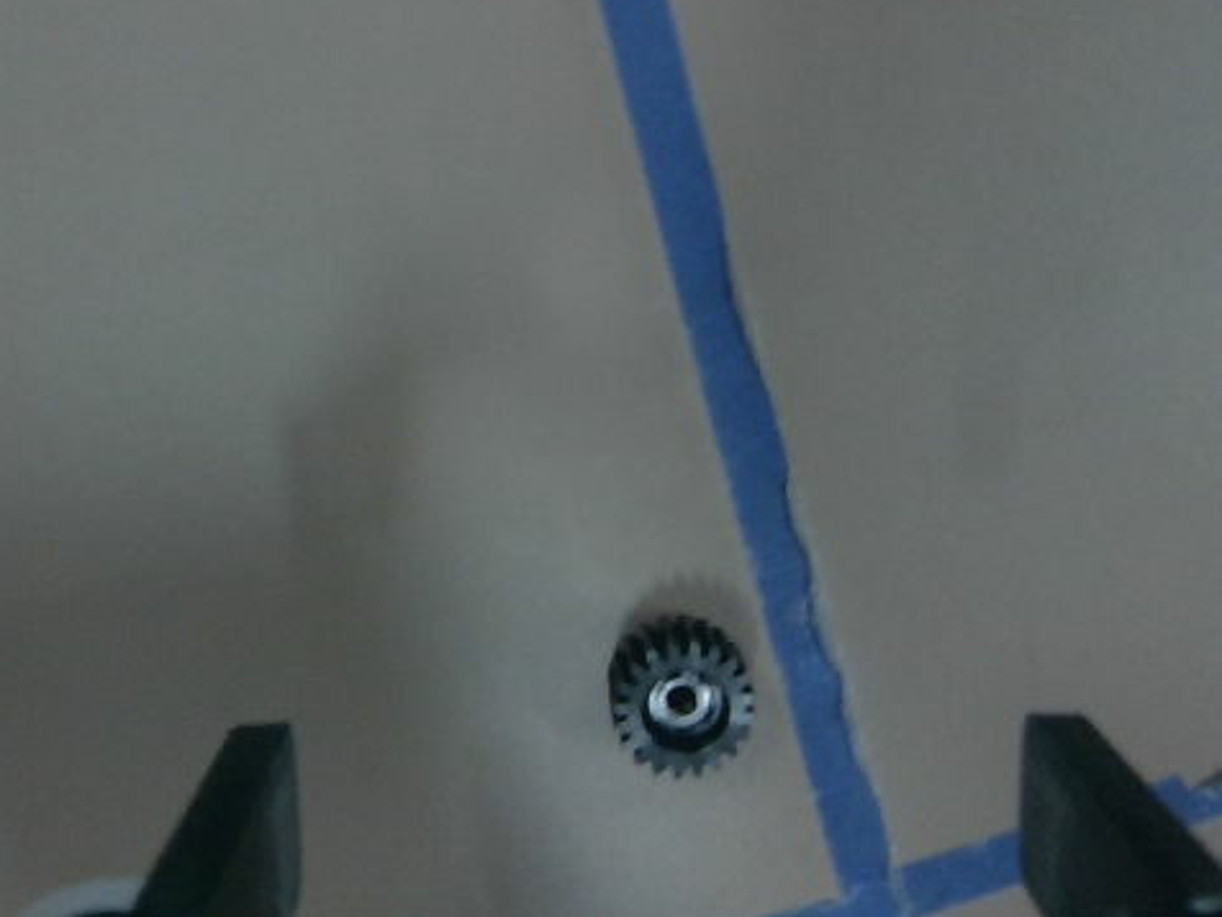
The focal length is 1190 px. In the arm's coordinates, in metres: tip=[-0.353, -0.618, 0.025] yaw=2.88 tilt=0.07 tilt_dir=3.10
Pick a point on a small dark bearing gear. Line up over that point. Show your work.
Small dark bearing gear: pixel (681, 684)
Where the gripper would land: (629, 675)
Error right in the picture ≈ 0.009 m
Error up in the picture ≈ -0.002 m
Picture right, in the arm's axes = (cos(yaw), sin(yaw)) = (cos(2.88), sin(2.88)) = (-0.966, 0.259)
Picture up, in the arm's axes = (-sin(yaw), cos(yaw)) = (-0.259, -0.966)
Move = error right · picture right + error up · picture up = 0.009 · (-0.966, 0.259) + (-0.002) · (-0.259, -0.966) = (-0.008, 0.004) m
New position = tip + move = (-0.353, -0.618) + (-0.008, 0.004) = (-0.361, -0.614) m
Distance to move = √((-0.008)² + 0.004²) = 0.009 m
Lined up already (within 0.02 m)? 0.009 < 0.02, so yes
